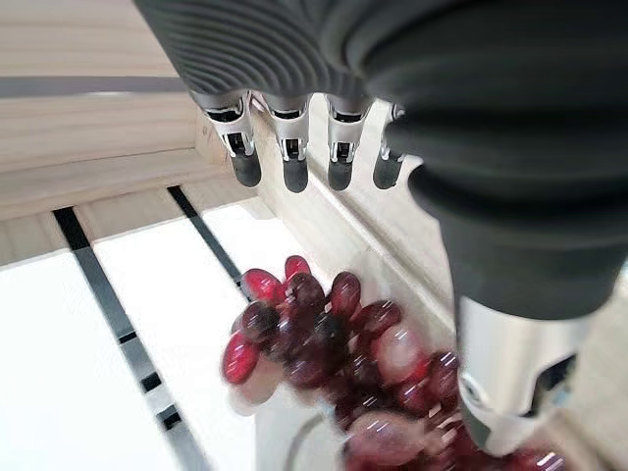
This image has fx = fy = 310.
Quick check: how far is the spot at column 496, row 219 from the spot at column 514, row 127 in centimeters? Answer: 1.6 centimetres
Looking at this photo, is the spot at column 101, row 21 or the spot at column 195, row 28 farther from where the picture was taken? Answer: the spot at column 101, row 21
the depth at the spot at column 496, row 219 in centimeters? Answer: 5.5 centimetres
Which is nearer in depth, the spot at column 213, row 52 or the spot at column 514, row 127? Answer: the spot at column 514, row 127
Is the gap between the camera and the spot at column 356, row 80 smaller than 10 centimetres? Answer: yes
